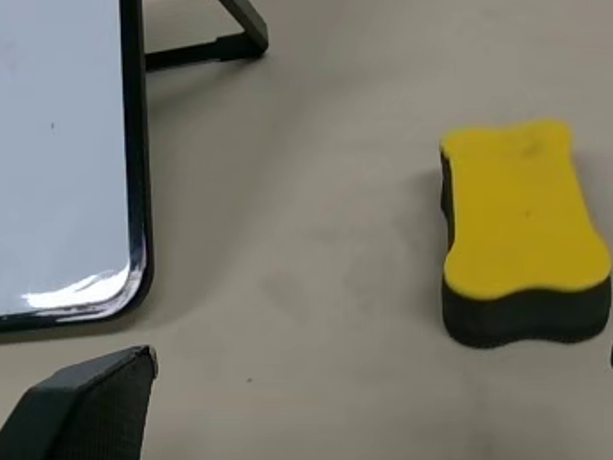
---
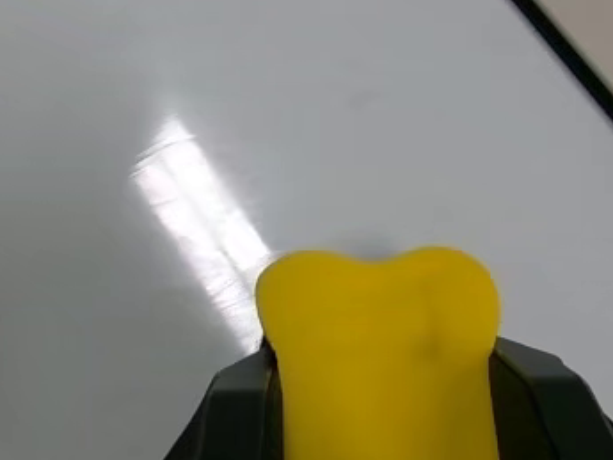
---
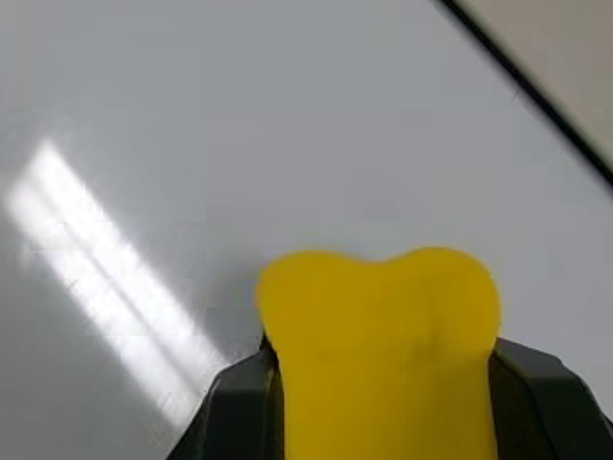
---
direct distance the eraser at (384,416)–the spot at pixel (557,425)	2.2cm
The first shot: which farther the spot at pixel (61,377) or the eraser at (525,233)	the eraser at (525,233)
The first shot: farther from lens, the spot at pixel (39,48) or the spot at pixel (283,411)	the spot at pixel (39,48)
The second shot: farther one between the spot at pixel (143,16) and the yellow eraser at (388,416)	the spot at pixel (143,16)
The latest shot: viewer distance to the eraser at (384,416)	8.5cm
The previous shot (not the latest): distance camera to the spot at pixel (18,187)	12.3cm
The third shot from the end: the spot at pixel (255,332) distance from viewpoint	17.9cm
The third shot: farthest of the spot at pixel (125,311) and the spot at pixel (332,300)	the spot at pixel (125,311)
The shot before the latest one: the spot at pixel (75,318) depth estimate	11.5cm
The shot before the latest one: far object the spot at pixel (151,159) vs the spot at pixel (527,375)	the spot at pixel (151,159)
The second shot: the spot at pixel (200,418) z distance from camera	7.9cm
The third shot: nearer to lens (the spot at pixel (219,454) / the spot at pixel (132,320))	the spot at pixel (219,454)
